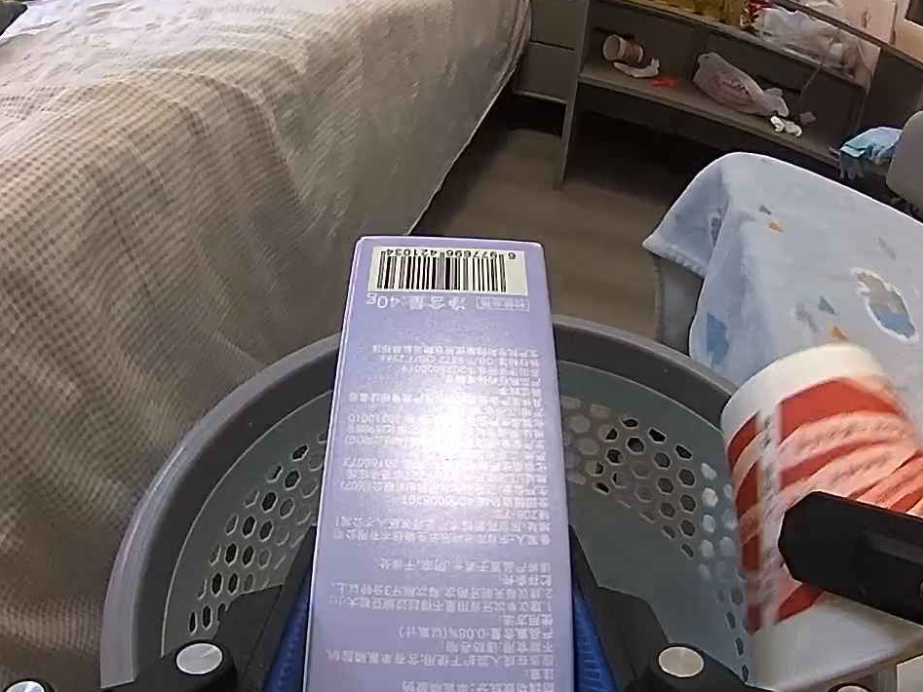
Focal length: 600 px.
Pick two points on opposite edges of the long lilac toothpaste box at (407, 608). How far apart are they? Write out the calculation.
Real size ≈ 4.2 cm
Edge pixels: (311, 605), (570, 614)
Size in the image = √((570 − 311)² + (614 − 605)²) = 259 px
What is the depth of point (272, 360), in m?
0.589
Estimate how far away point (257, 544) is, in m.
0.242
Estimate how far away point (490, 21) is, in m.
1.007
